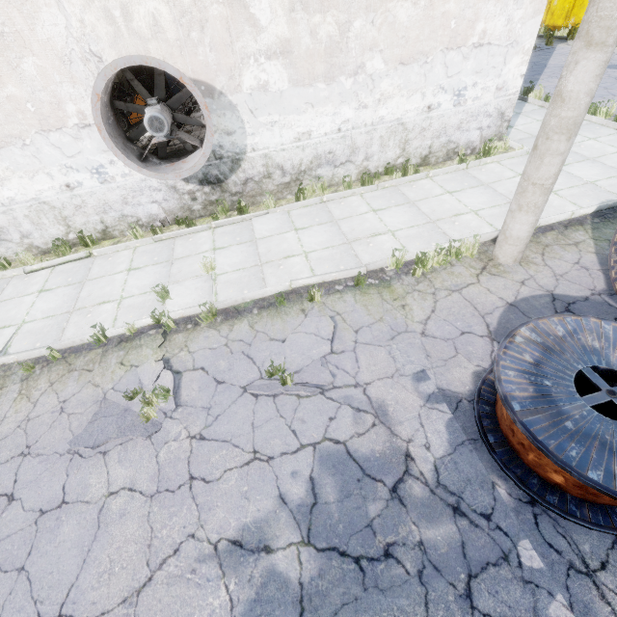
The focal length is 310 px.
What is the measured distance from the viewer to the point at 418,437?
12.6 feet

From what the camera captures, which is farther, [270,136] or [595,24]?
[270,136]

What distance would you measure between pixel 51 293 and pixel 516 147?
41.2 feet

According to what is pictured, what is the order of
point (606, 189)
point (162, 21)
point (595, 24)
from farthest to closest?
point (606, 189)
point (162, 21)
point (595, 24)

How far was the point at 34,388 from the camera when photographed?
5113mm

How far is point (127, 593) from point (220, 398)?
2.18 metres

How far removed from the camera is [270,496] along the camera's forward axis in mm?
3598

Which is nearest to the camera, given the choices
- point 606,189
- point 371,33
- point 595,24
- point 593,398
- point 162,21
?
point 593,398

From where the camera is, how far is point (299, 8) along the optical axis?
6.05m

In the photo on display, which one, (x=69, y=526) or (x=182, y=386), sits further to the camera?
(x=182, y=386)

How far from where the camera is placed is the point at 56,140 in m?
6.57

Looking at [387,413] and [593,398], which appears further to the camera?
[387,413]

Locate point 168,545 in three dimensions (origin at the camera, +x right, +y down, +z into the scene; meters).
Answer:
(-1.54, 2.60, 3.39)

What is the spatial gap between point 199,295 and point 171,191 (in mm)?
3405

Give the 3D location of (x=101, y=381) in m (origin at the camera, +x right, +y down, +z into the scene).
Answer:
(-3.37, 1.19, 5.02)

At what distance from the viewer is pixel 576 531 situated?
120 inches

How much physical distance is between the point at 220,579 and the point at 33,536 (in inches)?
93.6

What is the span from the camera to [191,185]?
7.83m

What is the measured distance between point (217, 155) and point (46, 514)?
733 cm

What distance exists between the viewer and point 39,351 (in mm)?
5531

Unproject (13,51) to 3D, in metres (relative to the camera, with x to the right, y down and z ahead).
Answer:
(-5.32, -4.63, 5.55)

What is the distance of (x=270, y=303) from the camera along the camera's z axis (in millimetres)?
5824

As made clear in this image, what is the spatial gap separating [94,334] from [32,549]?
10.1 feet
